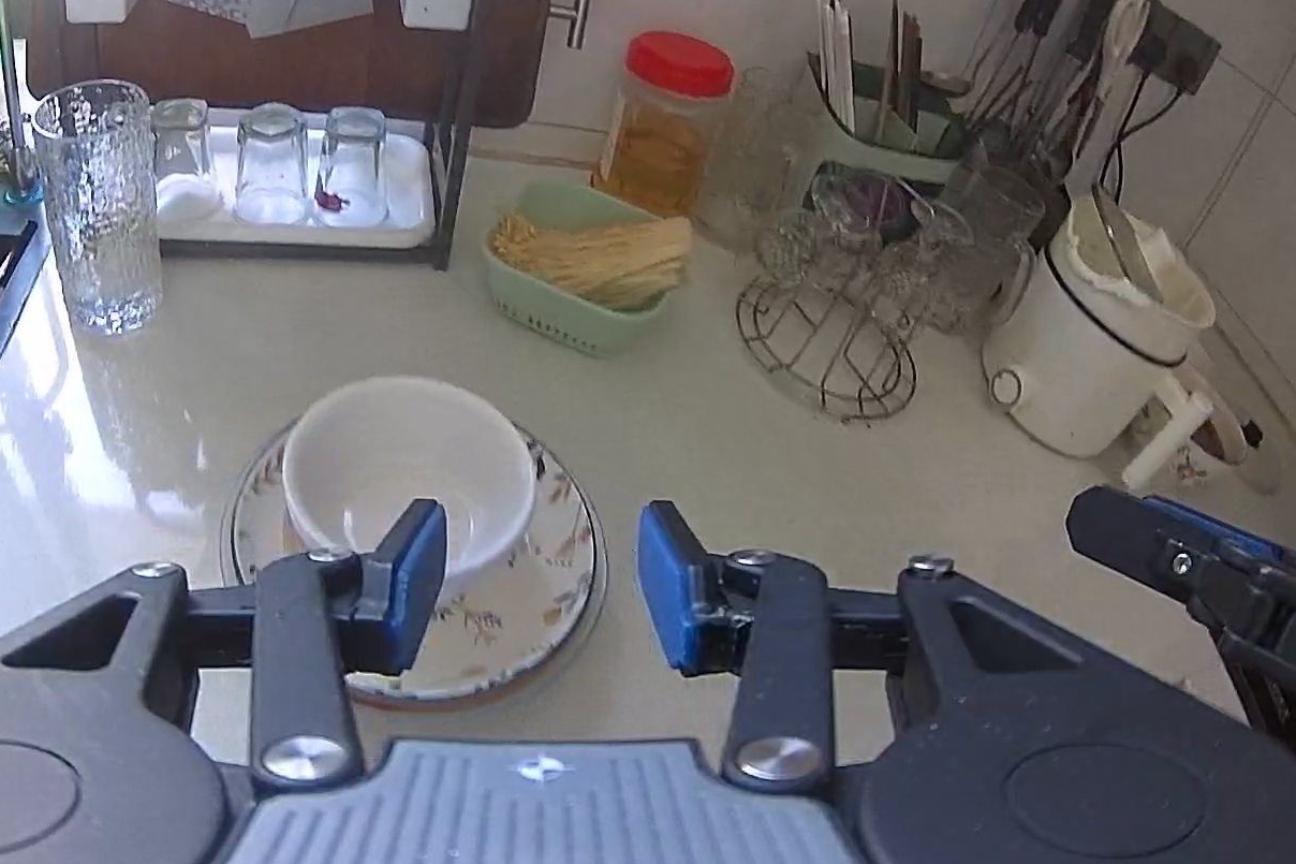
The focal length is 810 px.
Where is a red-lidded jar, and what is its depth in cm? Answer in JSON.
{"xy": [669, 120], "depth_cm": 64.0}
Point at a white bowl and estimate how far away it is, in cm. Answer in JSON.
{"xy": [407, 474], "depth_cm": 42.9}
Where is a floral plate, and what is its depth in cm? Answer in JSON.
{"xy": [535, 614], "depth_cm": 38.9}
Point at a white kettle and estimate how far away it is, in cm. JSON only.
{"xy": [1093, 335], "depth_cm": 54.3}
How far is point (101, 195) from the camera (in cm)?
43.1
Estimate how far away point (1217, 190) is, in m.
0.908
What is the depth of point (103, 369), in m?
0.472
